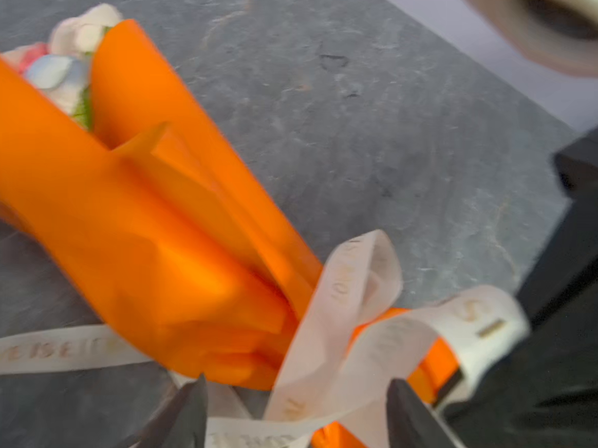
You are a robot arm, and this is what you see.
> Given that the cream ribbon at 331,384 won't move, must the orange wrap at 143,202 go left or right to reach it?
right
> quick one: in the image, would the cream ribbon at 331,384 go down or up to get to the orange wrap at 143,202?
up
